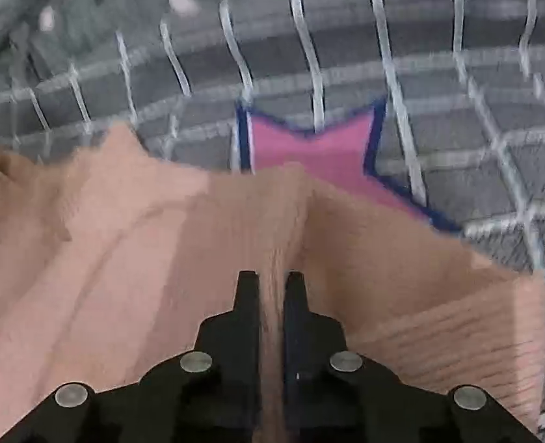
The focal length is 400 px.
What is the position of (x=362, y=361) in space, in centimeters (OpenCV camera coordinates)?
(2.0, 3.1, 8.3)

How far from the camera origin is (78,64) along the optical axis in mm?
251

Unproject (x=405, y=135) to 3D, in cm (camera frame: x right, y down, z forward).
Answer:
(6.4, -4.0, 18.1)

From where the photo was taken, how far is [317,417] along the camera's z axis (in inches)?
2.85

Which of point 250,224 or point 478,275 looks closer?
point 478,275

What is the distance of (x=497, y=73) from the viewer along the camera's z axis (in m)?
0.184

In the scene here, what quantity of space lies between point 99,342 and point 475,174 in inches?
6.58

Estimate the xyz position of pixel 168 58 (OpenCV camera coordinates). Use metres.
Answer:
(-0.066, -0.101, 0.230)

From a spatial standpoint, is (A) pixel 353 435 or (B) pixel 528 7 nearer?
(A) pixel 353 435

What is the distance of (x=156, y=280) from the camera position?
14.9 centimetres

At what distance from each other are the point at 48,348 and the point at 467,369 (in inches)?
5.95

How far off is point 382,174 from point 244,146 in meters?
0.071

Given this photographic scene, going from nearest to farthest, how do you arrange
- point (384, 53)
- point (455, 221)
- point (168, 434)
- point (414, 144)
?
point (168, 434) < point (455, 221) < point (414, 144) < point (384, 53)

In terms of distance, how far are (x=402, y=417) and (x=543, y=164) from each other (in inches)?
5.29

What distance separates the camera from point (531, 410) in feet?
0.275

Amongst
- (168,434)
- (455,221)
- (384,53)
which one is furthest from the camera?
(384,53)

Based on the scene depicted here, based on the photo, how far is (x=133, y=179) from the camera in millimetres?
195

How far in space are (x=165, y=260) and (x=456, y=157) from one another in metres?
0.132

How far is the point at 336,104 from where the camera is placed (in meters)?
0.205

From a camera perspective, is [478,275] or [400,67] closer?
[478,275]

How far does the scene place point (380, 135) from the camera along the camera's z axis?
18.5 centimetres

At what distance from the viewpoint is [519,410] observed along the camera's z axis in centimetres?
8.4
